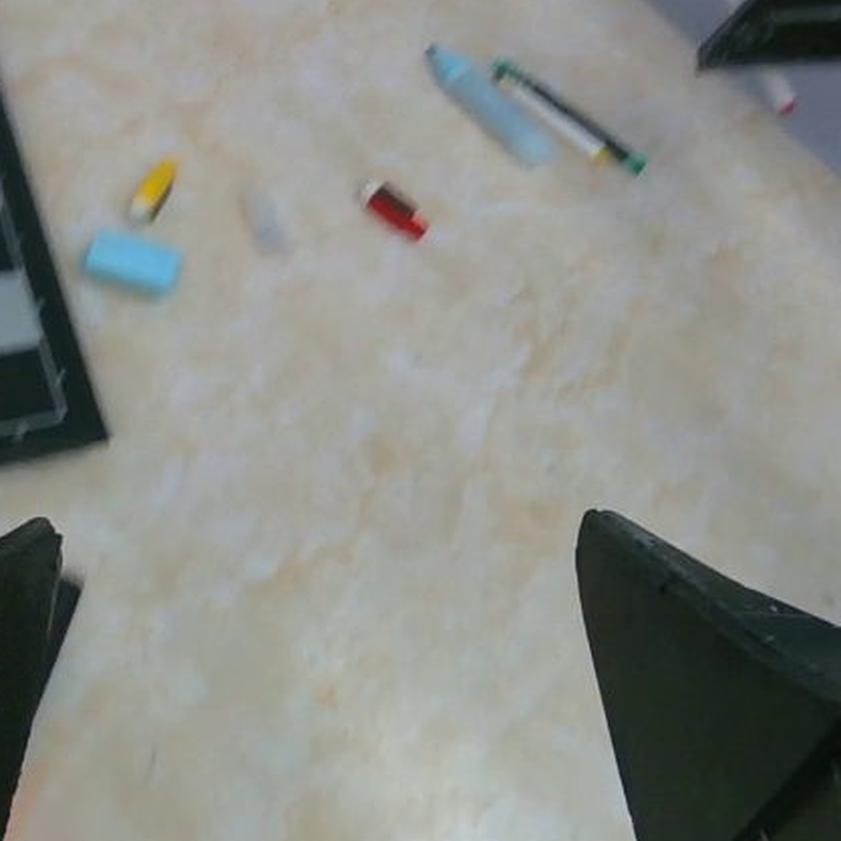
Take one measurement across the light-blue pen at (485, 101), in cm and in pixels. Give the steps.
Actual size ≈ 10.3 cm
Edges: (429, 50), (549, 160)
Apparent size = √((549 - 429)² + (160 - 50)²) = 163 px
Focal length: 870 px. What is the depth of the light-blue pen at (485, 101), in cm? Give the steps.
Distance = focal length × actual size / apparent size = 870 × 10.3 / 163 = 55.0 cm
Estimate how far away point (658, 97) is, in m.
0.59
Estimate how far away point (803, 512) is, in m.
0.45
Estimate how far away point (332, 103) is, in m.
0.51
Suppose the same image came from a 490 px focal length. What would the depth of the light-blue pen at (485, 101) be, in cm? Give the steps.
Distance = focal length × actual size / apparent size = 490 × 10.3 / 163 = 31.0 cm
